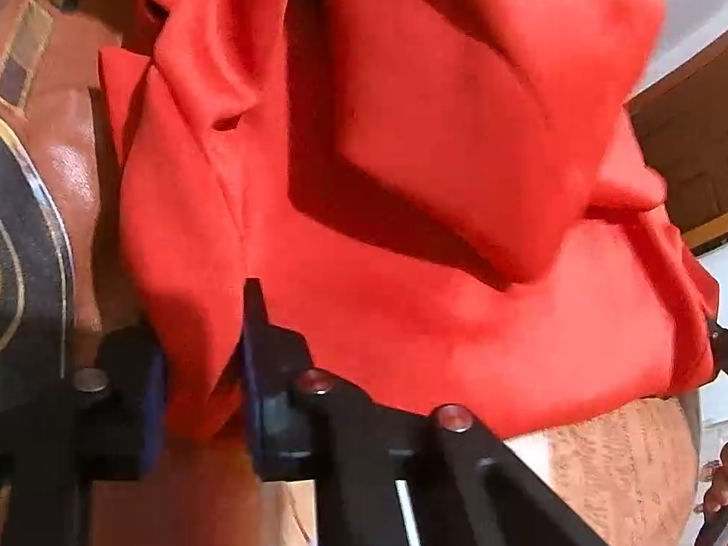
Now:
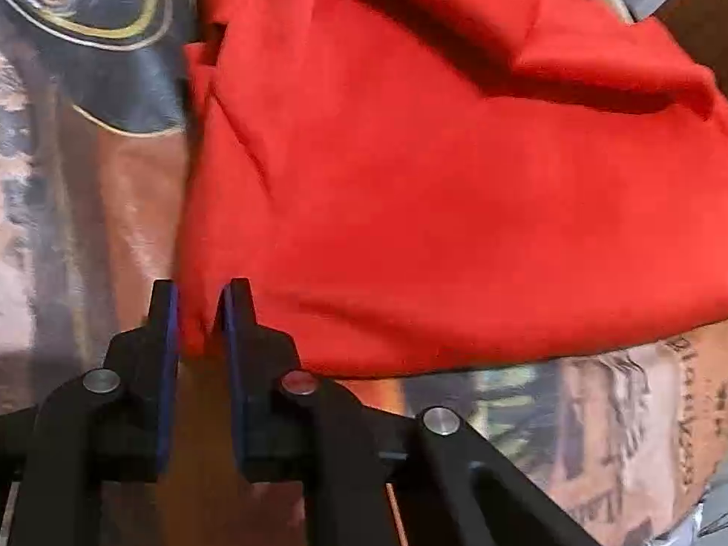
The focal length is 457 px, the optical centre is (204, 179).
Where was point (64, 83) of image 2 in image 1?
out of view
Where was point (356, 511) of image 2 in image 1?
on the gripper
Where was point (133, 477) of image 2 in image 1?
on the gripper
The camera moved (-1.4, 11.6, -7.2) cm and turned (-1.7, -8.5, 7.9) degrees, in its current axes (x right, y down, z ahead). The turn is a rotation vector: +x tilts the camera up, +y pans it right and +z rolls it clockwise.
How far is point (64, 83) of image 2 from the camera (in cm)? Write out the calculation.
Match in image 1: out of view, so can't triangulate
Depth ≈ 17.1 cm
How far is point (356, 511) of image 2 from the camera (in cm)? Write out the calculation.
Match in image 1: it moves with the camera, so can't triangulate
Depth ≈ 4.7 cm
